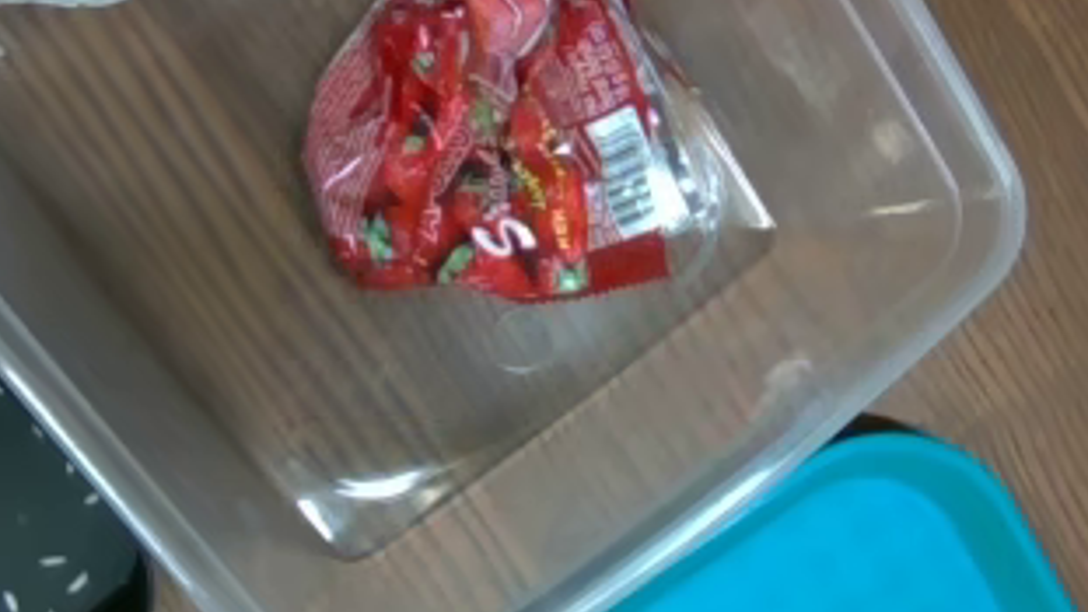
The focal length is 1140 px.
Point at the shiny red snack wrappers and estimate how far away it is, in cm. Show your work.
Location: (491, 124)
Edge pixels: (306, 149), (629, 7)
Apparent span = sqrt((629 - 306)**2 + (149 - 7)**2) = 353 px
Actual span ~ 9.1 cm
Distance = focal length * actual span / apparent span = 1140 * 9.1 / 353 = 29.4 cm
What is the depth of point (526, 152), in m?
0.287
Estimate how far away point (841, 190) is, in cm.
28.8
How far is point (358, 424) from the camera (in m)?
0.317
